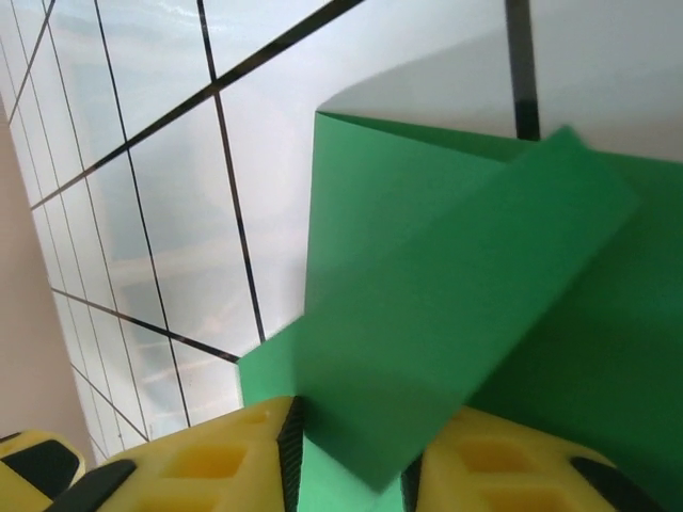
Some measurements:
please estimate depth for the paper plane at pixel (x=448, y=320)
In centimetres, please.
The depth of the paper plane at pixel (x=448, y=320) is 6.7 cm.

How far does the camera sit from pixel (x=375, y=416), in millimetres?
Pixel (x=375, y=416) is at a depth of 76 mm.

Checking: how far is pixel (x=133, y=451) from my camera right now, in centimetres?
Pixel (x=133, y=451) appears at a camera distance of 6.7 cm.

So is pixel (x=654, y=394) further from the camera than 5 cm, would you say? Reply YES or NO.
YES

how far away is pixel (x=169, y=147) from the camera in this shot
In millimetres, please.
Pixel (x=169, y=147) appears at a camera distance of 175 mm.

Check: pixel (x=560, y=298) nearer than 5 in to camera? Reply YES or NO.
YES

